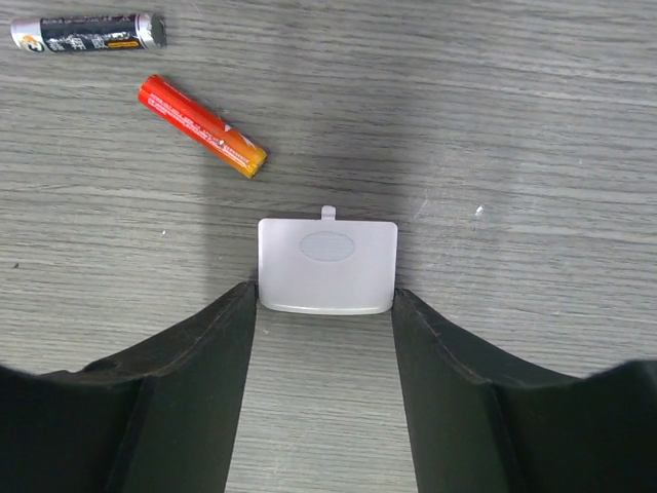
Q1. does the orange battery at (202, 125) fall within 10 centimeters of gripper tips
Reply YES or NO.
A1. YES

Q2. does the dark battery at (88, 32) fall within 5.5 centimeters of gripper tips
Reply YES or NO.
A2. NO

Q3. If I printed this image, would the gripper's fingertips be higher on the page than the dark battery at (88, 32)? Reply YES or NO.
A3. NO

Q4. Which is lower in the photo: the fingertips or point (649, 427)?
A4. point (649, 427)

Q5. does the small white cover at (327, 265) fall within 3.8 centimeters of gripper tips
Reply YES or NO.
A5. YES

